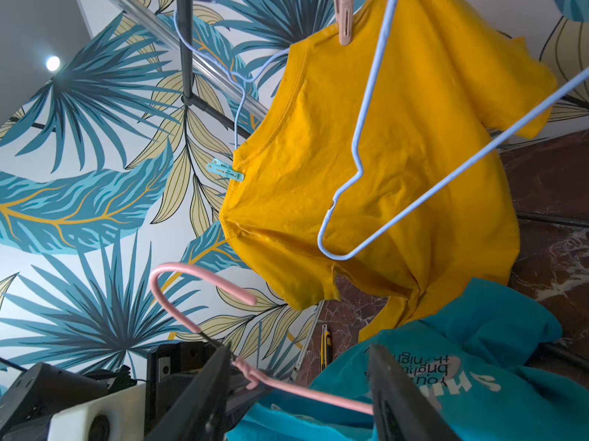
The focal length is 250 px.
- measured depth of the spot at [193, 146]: 76.5 cm
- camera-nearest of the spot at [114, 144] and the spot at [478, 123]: the spot at [478, 123]
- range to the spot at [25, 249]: 58.2 cm
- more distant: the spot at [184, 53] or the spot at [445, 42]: the spot at [184, 53]
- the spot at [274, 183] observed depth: 37.8 cm
